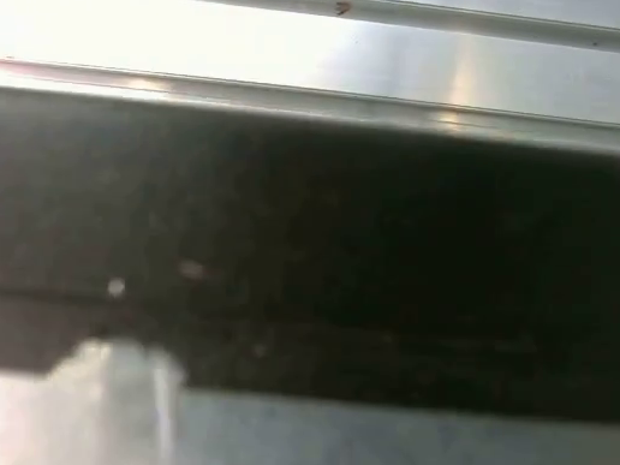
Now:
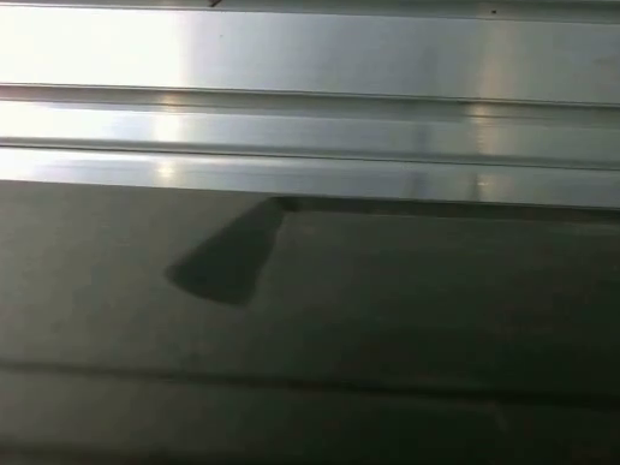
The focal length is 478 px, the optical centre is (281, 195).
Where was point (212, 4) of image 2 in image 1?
[339, 12]
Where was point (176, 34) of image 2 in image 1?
[305, 35]
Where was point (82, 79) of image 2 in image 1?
[208, 71]
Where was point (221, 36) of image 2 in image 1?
[348, 42]
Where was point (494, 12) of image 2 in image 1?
[596, 44]
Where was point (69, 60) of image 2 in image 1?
[196, 51]
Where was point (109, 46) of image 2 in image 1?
[238, 41]
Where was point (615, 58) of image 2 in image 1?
out of view
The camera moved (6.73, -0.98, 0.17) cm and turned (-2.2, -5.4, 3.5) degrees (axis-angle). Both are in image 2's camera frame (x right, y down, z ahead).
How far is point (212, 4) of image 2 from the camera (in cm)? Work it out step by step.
In image 1: (339, 12)
Lens distortion: small
With the camera's turn undone = (339, 12) rotated by (2.2, 5.4, -3.5) degrees = (374, -17)
Parallax in x = 374 - 212 = 162 px
Pixels from centre = 374 - 281 = 93 px
Depth = (focal length * move right - pixels from centre * move ahead) / parallax = (478 * 6.73 - 93 * 0.17) / 162 = (3216.94 - 15.81) / 162 = 3201.13 / 162 = 19.8 cm
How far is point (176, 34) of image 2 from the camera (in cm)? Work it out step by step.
In image 1: (305, 35)
Lens distortion: small
With the camera's turn undone = (305, 35) rotated by (2.2, 5.4, -3.5) degrees = (340, 10)
Parallax in x = 340 - 176 = 164 px
Pixels from centre = 340 - 281 = 59 px
Depth = (focal length * move right - pixels from centre * move ahead) / parallax = (478 * 6.73 - 59 * 0.17) / 164 = (3216.94 - 10.03) / 164 = 3206.91 / 164 = 19.6 cm
